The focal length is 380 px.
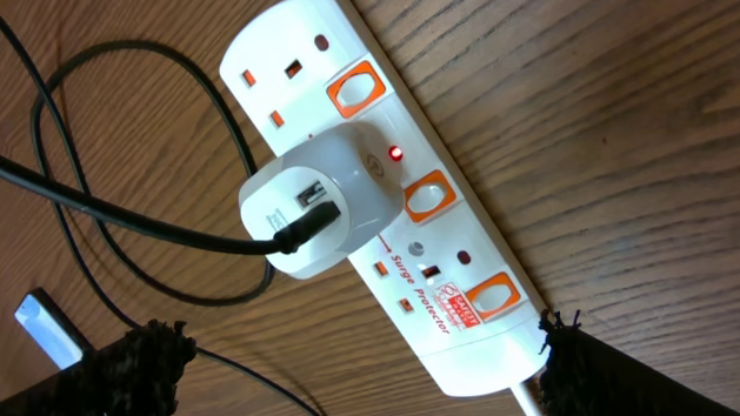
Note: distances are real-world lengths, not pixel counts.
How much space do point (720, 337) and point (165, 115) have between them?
0.308m

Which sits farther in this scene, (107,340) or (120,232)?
(107,340)

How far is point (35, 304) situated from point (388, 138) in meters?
0.424

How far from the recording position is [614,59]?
0.464 ft

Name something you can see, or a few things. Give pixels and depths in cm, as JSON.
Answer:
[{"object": "white adapter", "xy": [348, 172], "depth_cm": 13.6}, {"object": "strip", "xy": [466, 313], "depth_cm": 17.7}, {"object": "small red light", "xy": [394, 153], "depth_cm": 16.1}]

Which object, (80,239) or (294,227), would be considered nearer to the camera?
(294,227)

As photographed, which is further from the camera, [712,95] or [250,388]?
[250,388]

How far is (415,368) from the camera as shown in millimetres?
236

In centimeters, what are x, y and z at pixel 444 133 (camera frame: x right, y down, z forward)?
(3.4, -3.4, 17.5)

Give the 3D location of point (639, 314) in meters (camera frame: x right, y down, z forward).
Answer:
(0.123, 0.049, 0.174)

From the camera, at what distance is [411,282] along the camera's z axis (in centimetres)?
18.1

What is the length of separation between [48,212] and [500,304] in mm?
368

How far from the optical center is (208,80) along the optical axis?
0.693ft

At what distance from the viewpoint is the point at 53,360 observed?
1.354 ft

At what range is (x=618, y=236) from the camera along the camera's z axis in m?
0.165

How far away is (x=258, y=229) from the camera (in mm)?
158

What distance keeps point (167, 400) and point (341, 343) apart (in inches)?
6.76

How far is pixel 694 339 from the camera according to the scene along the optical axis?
0.555ft
